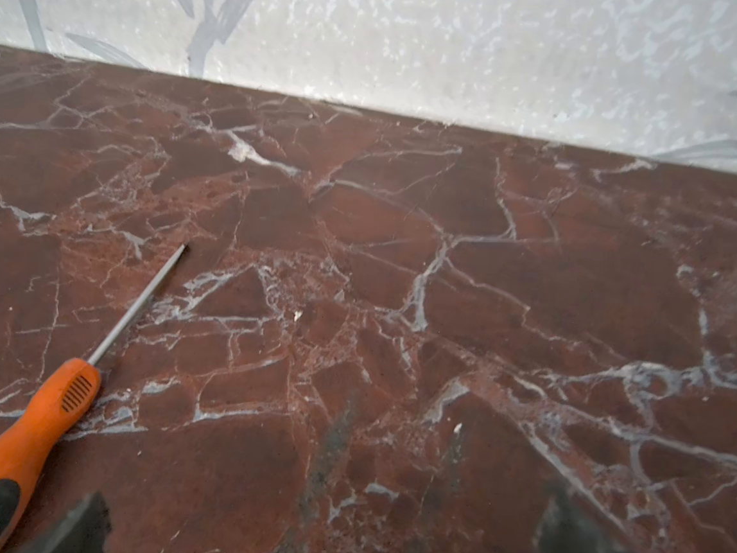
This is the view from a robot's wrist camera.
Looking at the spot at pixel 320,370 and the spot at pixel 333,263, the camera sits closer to the spot at pixel 320,370.
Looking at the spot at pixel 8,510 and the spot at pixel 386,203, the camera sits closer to the spot at pixel 8,510.
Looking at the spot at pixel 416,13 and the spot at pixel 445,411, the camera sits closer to the spot at pixel 445,411.
